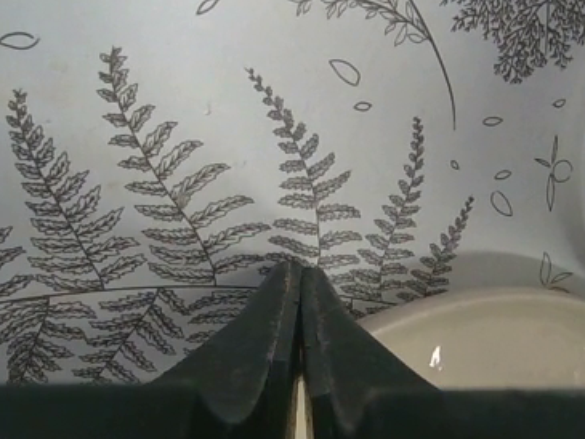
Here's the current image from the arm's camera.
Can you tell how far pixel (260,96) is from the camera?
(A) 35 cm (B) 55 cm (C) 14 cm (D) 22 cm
(C)
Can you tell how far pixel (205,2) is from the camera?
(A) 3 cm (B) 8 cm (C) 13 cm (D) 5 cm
(C)
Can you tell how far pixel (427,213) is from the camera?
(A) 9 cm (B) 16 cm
(B)
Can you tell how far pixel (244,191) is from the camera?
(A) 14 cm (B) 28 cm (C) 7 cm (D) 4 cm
(A)
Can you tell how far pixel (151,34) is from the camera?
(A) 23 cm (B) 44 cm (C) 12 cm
(C)
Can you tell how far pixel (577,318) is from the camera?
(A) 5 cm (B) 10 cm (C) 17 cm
(C)
